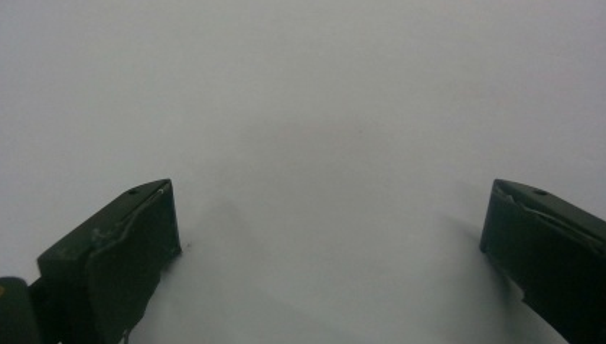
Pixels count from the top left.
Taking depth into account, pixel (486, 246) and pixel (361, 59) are 10.2 centimeters apart.
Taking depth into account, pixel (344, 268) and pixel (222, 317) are 3.7 centimeters apart.
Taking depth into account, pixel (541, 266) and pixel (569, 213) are 1.2 centimeters apart.
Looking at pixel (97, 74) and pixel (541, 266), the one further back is pixel (97, 74).
